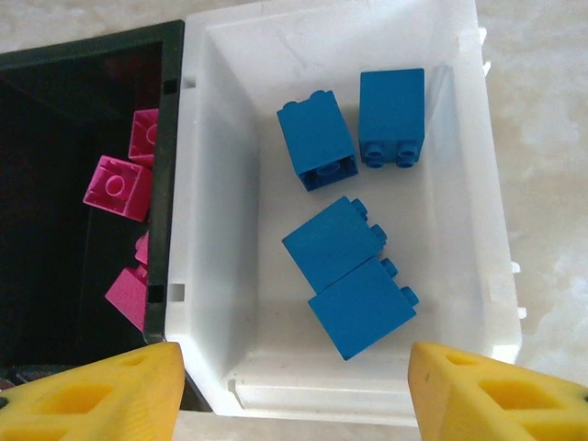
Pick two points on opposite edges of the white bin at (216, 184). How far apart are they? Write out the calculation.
Actual span: about 11.9 cm
Edges: (174, 213), (503, 213)
Apparent span = 503 - 174 = 329 px
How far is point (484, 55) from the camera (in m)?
0.209
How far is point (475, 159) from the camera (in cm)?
12.3
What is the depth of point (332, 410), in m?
0.156
